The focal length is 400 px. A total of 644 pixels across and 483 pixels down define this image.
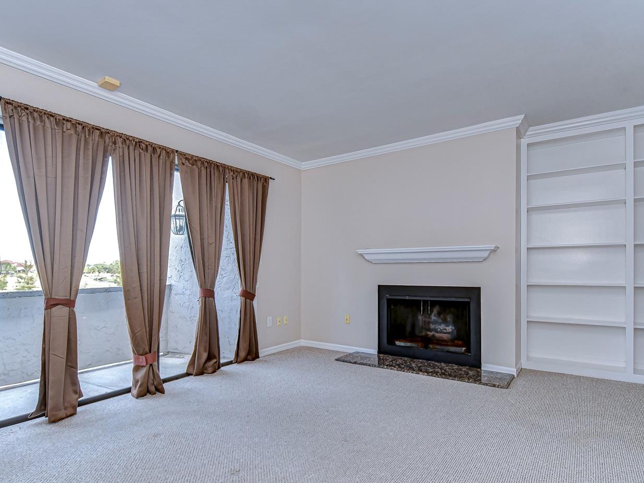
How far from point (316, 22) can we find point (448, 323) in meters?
3.19

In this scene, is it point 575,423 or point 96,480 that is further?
point 575,423

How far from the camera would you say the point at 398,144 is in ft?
15.3

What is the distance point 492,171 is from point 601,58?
54.3 inches

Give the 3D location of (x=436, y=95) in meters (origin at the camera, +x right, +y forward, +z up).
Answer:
(0.95, 3.47, 1.22)

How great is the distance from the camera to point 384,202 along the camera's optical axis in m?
4.81

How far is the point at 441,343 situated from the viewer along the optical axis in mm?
4334

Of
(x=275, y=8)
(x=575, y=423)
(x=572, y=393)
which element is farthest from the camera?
(x=572, y=393)

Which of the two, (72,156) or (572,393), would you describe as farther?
(572,393)

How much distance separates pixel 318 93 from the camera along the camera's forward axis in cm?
339

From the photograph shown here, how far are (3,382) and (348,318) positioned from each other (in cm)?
345

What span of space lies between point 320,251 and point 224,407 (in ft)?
8.71

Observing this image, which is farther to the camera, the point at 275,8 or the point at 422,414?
the point at 422,414

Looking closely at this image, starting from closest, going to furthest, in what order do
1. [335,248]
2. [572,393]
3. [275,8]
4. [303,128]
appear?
[275,8] → [572,393] → [303,128] → [335,248]

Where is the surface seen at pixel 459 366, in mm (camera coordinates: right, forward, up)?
(1382, 4112, -1271)

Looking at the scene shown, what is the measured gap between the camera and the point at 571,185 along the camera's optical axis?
14.1ft

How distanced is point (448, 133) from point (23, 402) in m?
4.44

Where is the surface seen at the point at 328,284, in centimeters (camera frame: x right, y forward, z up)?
(7, 517, -56)

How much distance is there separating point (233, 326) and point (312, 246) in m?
1.53

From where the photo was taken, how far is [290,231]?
5.24m

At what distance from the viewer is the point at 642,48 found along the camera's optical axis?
281 cm

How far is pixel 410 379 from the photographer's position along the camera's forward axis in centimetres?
378

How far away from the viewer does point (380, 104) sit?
143 inches
